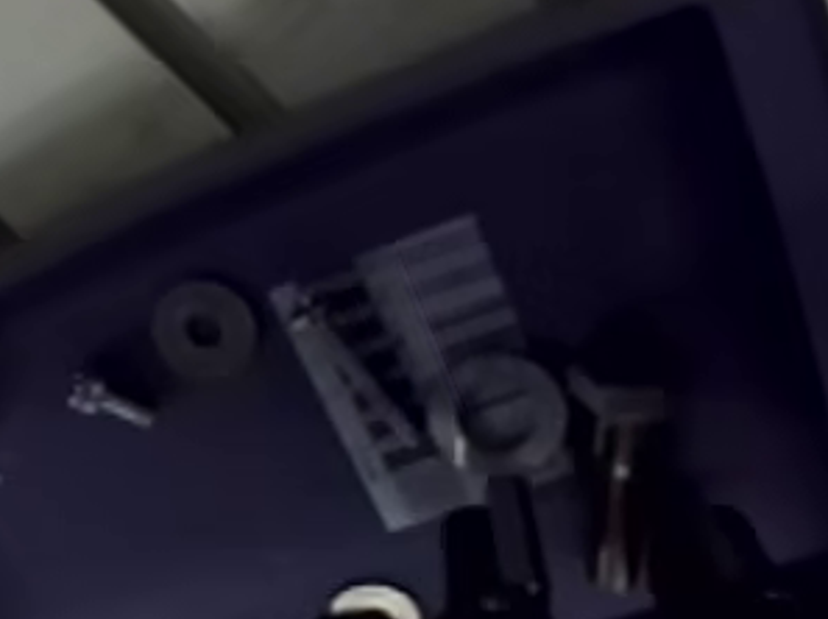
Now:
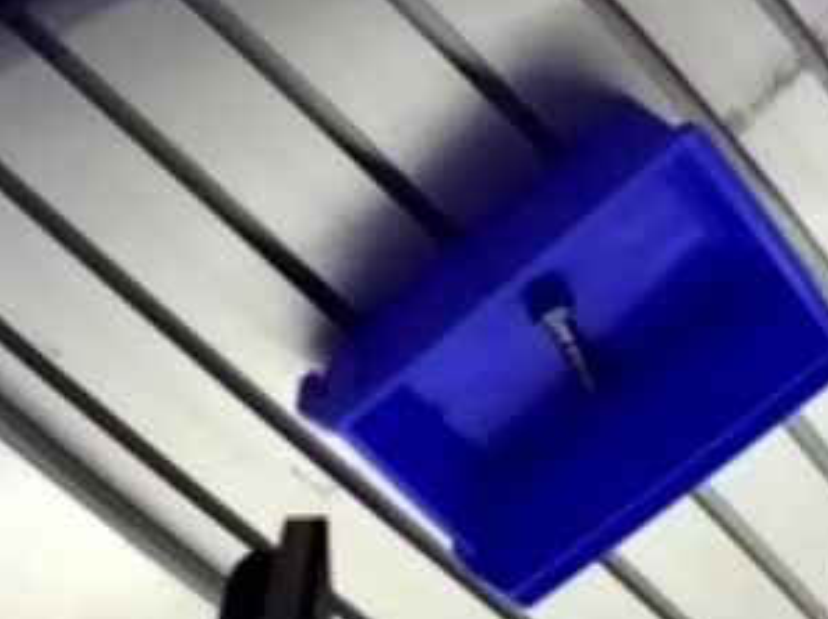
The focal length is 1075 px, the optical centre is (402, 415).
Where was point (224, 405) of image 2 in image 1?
out of view
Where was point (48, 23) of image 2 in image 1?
out of view
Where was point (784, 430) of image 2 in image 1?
out of view
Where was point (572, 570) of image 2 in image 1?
out of view
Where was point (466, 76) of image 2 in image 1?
out of view
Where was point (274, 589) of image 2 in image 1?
on the gripper
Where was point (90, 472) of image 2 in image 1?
out of view
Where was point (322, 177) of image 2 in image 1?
out of view
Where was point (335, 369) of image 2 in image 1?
out of view
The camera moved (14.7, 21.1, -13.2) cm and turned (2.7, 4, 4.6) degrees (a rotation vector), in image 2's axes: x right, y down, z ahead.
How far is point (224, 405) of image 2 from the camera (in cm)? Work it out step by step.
Same point in image 1: out of view, so can't triangulate
Estimated depth ≈ 42.0 cm
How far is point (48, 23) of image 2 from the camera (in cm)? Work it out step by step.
Same point in image 1: out of view, so can't triangulate
Estimated depth ≈ 35.0 cm
